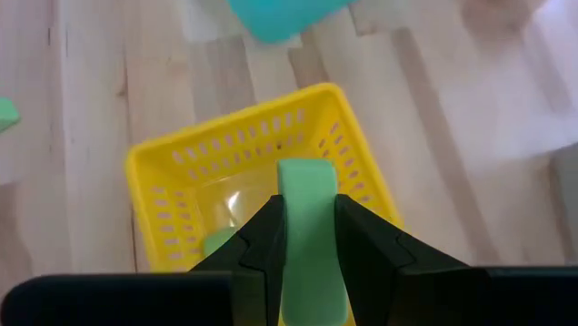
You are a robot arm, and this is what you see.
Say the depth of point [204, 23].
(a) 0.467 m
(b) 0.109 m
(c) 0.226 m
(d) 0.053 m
(c)
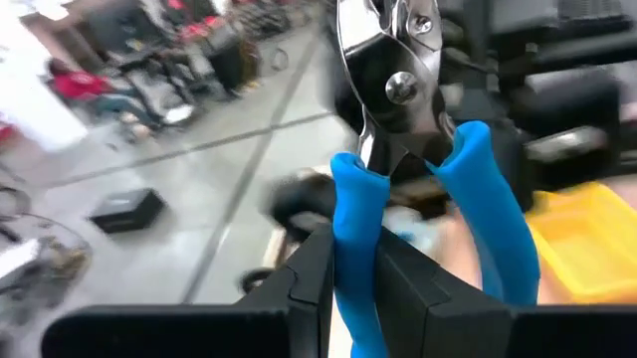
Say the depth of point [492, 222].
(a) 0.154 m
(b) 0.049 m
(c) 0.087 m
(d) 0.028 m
(c)
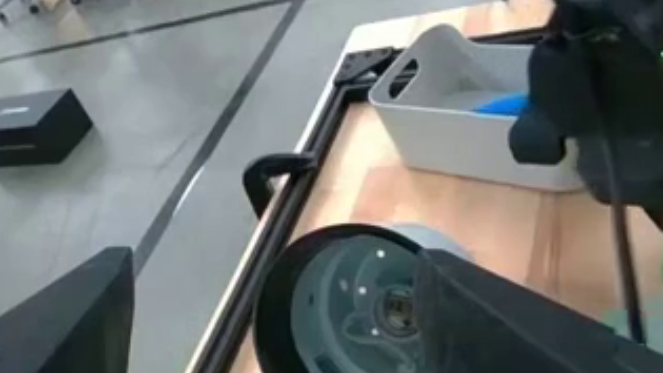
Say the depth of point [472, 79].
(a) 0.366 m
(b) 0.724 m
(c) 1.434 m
(b)
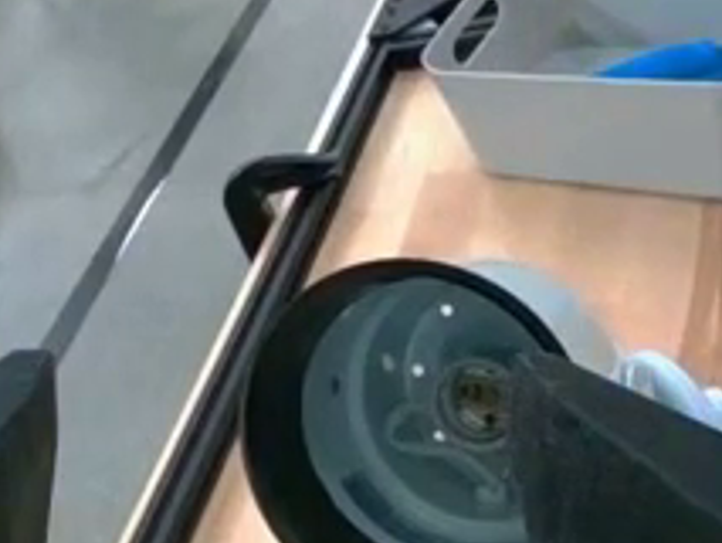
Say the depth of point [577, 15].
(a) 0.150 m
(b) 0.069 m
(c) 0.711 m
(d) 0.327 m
(c)
